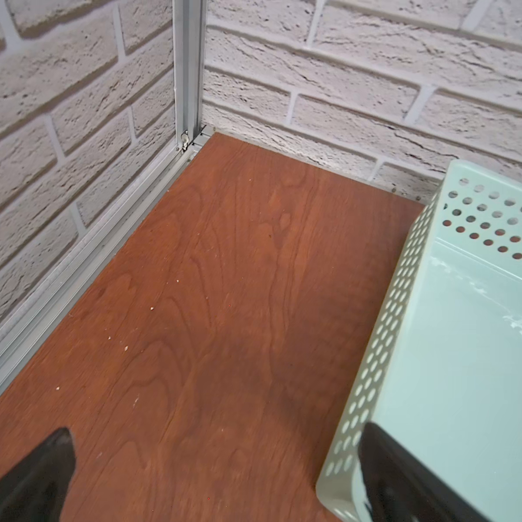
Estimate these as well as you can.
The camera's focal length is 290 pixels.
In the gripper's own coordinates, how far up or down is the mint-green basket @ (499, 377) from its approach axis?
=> It's 0.112 m down.
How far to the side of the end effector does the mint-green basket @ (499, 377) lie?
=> I'd say 0.250 m right.
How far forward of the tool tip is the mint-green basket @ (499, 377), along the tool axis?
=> Roughly 0.128 m ahead of the tips.
